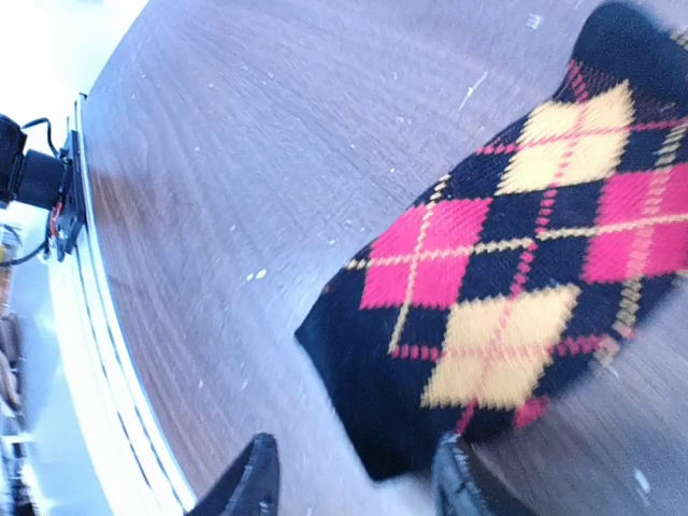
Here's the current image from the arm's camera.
1. What distance along the pointing axis separates the jaws from the fabric at (531, 260)?
[1] 25 millimeters
[2] 13 millimeters
[3] 98 millimeters
[4] 49 millimeters
1
2. Give the up/down error between the gripper's forward axis and the fabric at (531, 260), measured in the wrist camera view.
[1] 47 millimeters down
[2] 47 millimeters up
2
3. Lateral offset direction of the fabric at (531, 260) relative to the TCP: left or right?
[1] left
[2] right
2
